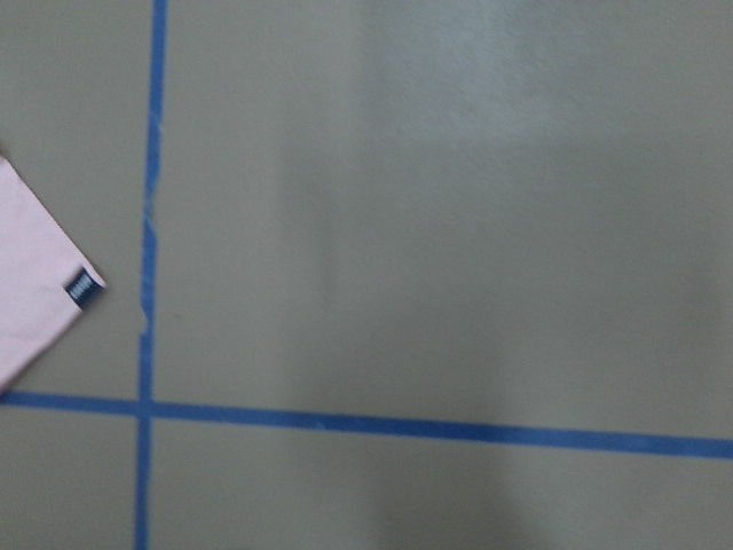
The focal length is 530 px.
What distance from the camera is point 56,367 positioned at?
34.2 centimetres

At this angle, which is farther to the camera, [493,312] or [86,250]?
[86,250]

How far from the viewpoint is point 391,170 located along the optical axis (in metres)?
0.308

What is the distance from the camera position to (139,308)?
0.333 meters

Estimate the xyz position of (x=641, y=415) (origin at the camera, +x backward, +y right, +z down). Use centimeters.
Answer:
(-28.0, 14.5, 7.5)

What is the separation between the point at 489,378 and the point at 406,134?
0.482 feet

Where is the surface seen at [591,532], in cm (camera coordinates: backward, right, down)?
(-28.2, 11.9, 13.8)

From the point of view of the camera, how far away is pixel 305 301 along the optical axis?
12.37 inches

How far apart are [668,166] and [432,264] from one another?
0.443 feet

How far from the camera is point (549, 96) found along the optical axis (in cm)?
29.4

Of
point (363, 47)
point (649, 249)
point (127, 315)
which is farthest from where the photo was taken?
point (127, 315)

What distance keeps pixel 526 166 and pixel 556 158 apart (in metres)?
0.016

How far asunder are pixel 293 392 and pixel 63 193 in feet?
0.661

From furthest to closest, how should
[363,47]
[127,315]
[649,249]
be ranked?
[127,315], [363,47], [649,249]

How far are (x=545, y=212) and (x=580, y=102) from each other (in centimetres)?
6.3

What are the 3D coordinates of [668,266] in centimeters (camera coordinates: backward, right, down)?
(-28.0, 15.9, -0.4)

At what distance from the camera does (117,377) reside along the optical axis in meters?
0.335

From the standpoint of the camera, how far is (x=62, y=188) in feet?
1.139

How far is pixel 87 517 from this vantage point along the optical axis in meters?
0.334

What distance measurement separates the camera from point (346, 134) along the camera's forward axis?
0.314 meters

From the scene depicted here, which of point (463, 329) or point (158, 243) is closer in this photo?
point (463, 329)

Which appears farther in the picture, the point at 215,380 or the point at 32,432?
the point at 32,432

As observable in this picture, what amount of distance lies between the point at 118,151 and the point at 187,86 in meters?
0.062
